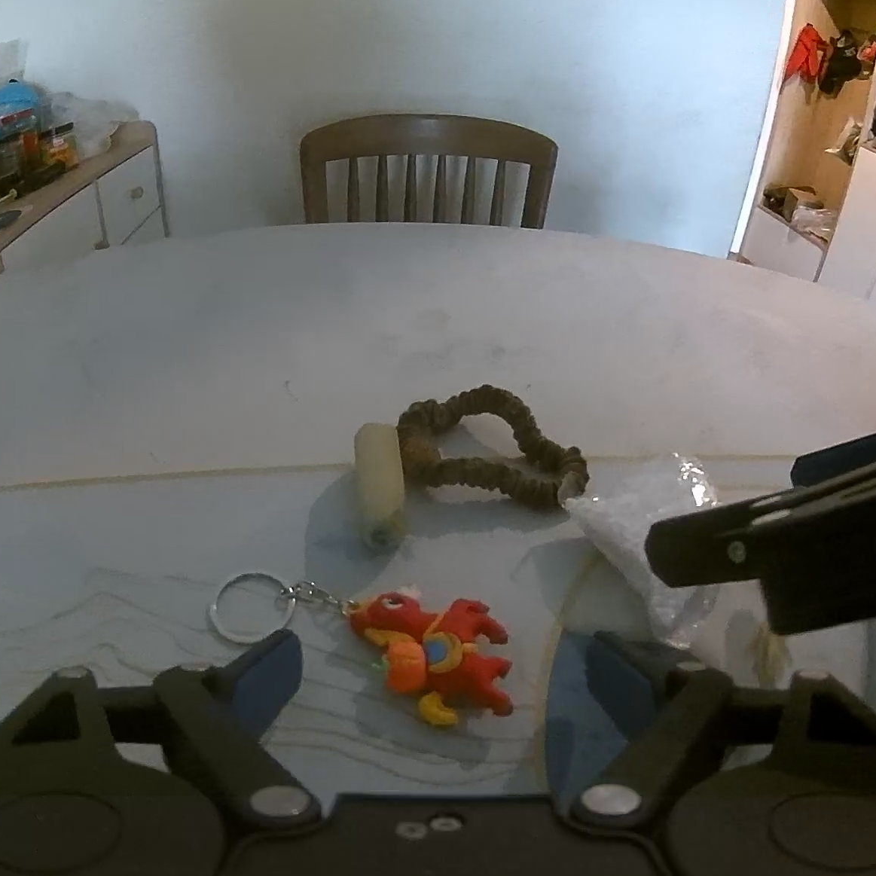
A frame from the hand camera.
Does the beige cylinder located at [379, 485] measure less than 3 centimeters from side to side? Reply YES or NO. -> YES.
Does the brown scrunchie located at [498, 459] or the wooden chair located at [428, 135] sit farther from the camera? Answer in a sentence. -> In this photo, of the brown scrunchie located at [498, 459] and the wooden chair located at [428, 135], the more distant one is the wooden chair.
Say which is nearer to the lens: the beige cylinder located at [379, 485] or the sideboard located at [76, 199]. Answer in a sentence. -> Measured from the camera, the closer of the beige cylinder located at [379, 485] and the sideboard located at [76, 199] is the beige cylinder.
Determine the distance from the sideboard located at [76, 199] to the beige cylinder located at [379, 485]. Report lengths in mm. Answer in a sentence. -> The distance separating the sideboard located at [76, 199] and the beige cylinder located at [379, 485] is roughly 721 millimeters.
